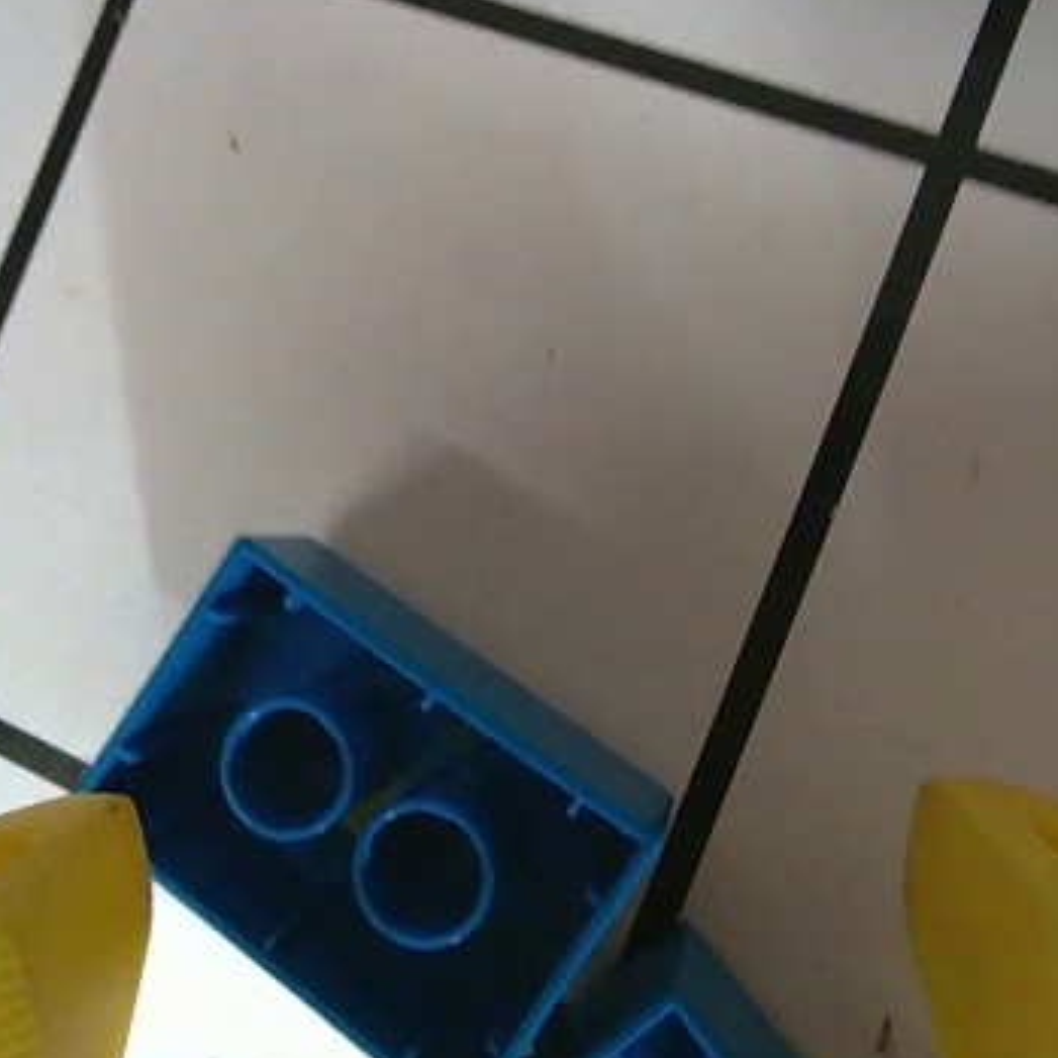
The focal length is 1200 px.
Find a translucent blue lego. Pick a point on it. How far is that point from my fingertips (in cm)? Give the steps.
Where the fingertips would meet: pixel (519, 851), depth ≈ 9.3 cm
Translucent blue lego: pixel (377, 813), depth ≈ 11.4 cm
Forward = object depth - fingertip depth = 11.4 - 9.3 = 2.1 cm
Right of the fingertips ≈ -1.3 cm
Down from the fingertips ≈ 0.4 cm
Straight-line distance = √(forward² + right² + down²) = √(2.1² + (-1.3)² + 0.4²) = 2.5 cm
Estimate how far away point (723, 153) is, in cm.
13.1
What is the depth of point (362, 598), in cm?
12.1
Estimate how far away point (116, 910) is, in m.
0.087
